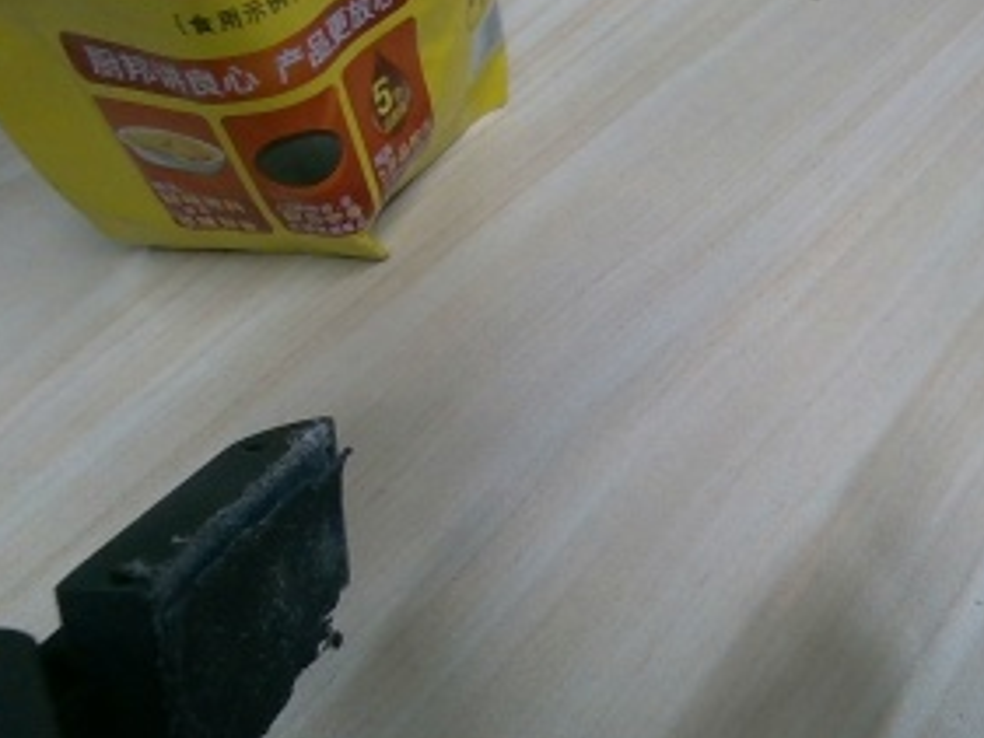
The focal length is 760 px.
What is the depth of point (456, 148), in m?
0.156
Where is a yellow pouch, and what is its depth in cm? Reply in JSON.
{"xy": [225, 113], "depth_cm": 10.1}
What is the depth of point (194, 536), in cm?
6.3
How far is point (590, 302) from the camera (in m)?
0.140
